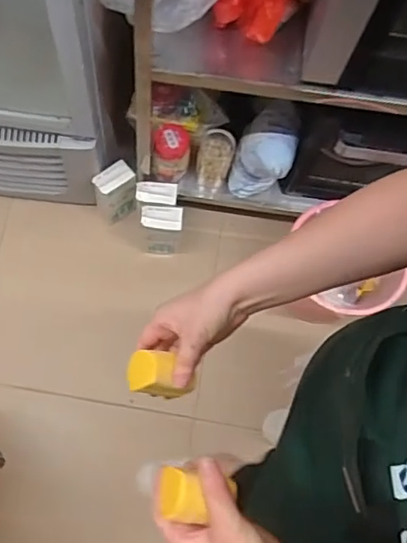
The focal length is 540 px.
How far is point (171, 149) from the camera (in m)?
1.335
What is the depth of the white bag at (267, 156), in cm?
137.2
